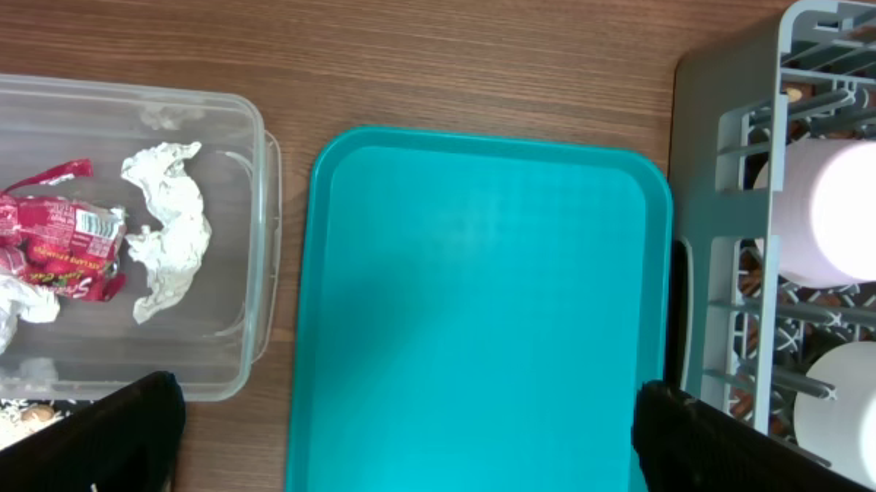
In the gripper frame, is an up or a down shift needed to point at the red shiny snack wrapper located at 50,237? Down
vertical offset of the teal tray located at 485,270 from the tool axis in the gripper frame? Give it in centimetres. Down by 13.4cm
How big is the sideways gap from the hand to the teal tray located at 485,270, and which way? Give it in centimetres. Right by 6.3cm
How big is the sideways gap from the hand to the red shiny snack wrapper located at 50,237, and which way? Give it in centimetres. Left by 26.7cm
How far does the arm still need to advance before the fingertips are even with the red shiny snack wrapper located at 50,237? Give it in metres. 0.239m
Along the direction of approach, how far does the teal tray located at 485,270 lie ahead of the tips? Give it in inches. 10.8in
